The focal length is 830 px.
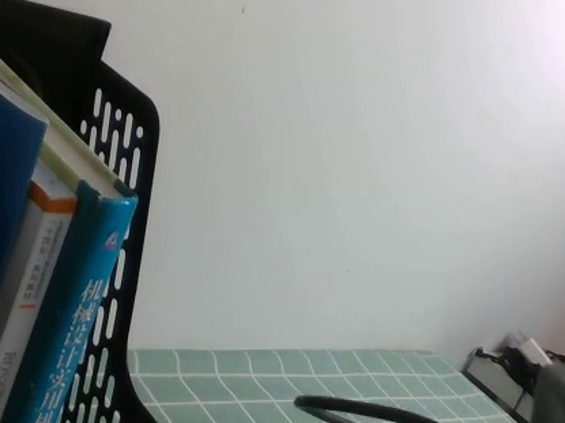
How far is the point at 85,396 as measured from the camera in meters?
0.590

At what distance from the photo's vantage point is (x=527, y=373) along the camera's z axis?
124.5cm

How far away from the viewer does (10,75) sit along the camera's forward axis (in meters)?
0.410

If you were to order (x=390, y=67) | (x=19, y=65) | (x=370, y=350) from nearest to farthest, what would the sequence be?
(x=19, y=65) < (x=390, y=67) < (x=370, y=350)

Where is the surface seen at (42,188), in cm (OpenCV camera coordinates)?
(-9.3, -0.9, 32.3)

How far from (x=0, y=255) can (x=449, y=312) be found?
87.3 cm

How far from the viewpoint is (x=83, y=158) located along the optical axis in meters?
0.352

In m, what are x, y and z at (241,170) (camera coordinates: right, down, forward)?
(-0.037, -0.037, 0.755)

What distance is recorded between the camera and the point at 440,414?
3.433ft

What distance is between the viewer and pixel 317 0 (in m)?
0.691

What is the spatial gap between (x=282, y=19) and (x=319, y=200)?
0.222m

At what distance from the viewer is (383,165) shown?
86.7 centimetres

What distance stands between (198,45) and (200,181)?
0.441ft

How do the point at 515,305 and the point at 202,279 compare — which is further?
the point at 515,305

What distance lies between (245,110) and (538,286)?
2.265 ft

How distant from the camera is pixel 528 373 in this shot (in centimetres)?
124.3

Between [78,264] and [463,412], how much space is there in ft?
2.787

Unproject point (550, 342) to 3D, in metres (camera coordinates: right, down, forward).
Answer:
(0.442, 0.216, 1.372)

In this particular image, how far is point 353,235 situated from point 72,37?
0.431m

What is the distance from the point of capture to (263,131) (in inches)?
29.23

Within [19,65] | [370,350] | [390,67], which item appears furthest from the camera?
[370,350]

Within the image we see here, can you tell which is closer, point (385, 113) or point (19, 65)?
point (19, 65)
